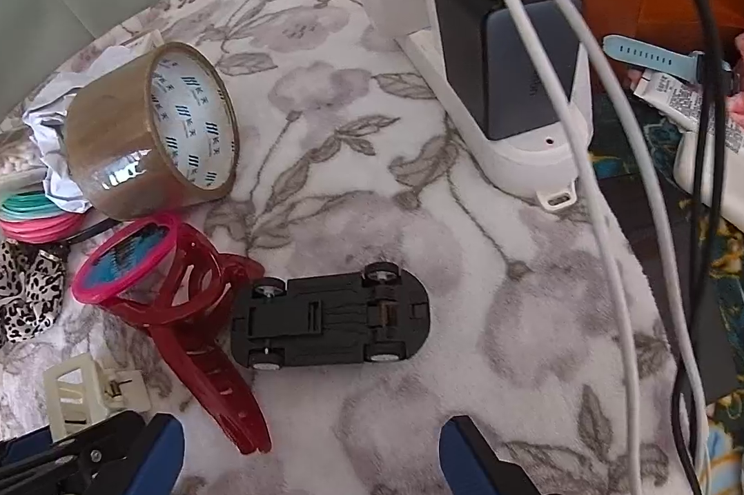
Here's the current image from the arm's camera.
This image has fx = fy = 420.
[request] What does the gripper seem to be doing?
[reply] Reaching for an upside-down toy car
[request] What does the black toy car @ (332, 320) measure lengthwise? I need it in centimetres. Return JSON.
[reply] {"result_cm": 7.5}
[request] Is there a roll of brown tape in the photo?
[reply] Yes, there is a roll of brown tape.
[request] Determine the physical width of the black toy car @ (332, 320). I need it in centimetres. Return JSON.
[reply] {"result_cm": 3.4}
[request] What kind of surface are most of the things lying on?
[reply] They are on a soft, pale fabric with a grey floral pattern.
